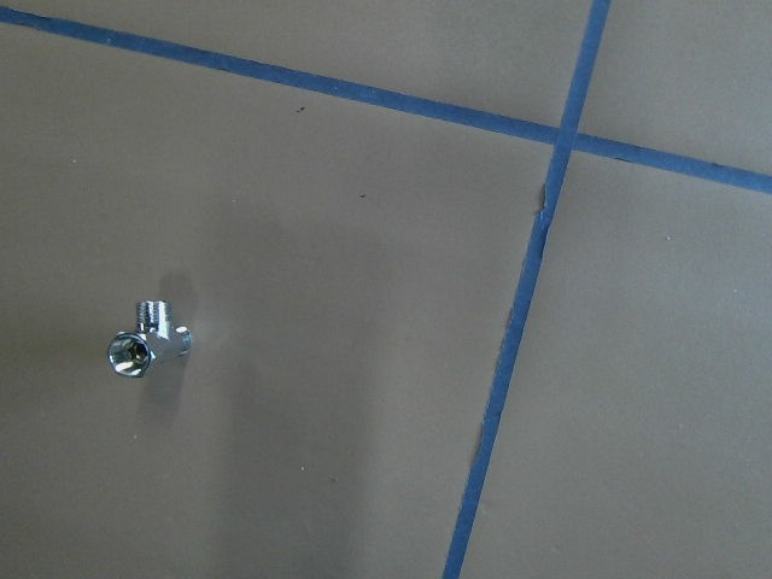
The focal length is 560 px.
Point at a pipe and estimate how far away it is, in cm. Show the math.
Location: (157, 343)
Opposite edges: (107, 356), (172, 323)
Size in pixels = sqrt((172 - 107)**2 + (356 - 323)**2) = 73 px
Actual size ~ 4.1 cm
Depth = focal length * actual size / size in pixels = 560 * 4.1 / 73 = 31.5 cm
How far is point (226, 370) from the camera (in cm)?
35.3
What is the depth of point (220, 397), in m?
0.35
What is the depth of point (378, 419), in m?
0.35
